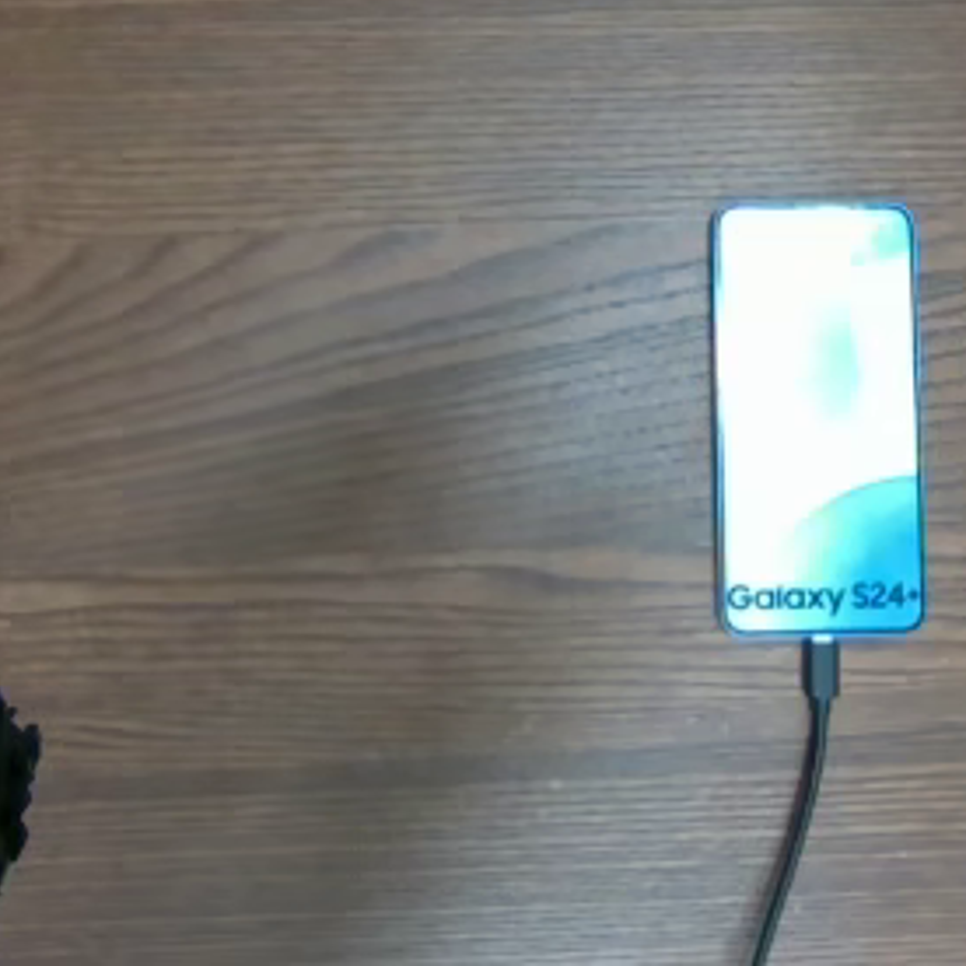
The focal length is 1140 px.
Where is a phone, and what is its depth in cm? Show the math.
Position in the image: (817, 264)
Opposite edges: (815, 203), (821, 630)
Span in pixels = √((821 - 815)² + (630 - 203)²) = 427 px
True span ≈ 15.5 cm
Depth = focal length × true span / span in pixels = 1140 × 15.5 / 427 = 41.4 cm
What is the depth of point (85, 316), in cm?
41.6
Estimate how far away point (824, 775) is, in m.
0.414
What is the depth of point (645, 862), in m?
0.407
